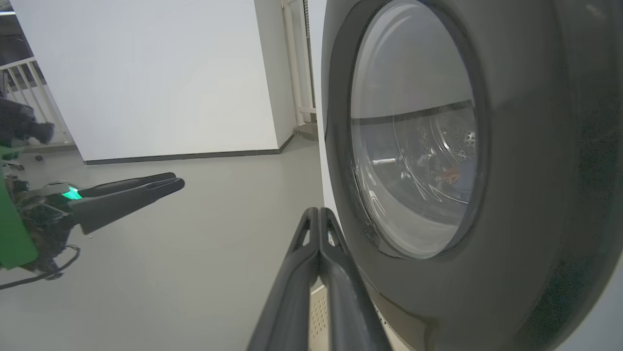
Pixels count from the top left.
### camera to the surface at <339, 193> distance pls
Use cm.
44.9 cm.

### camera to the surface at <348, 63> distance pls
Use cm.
38.3 cm.

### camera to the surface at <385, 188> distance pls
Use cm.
39.8 cm.

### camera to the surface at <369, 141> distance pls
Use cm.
40.6 cm.

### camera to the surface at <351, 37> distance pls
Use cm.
36.2 cm.

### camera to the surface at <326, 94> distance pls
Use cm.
42.5 cm.

